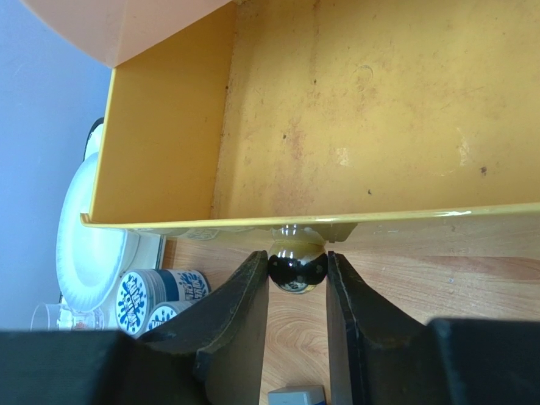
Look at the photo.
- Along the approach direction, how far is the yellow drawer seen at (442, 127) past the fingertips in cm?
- About 5.1 cm, forward only.
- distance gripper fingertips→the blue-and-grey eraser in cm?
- Distance is 18.5 cm.
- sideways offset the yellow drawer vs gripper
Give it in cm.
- About 6.2 cm right.
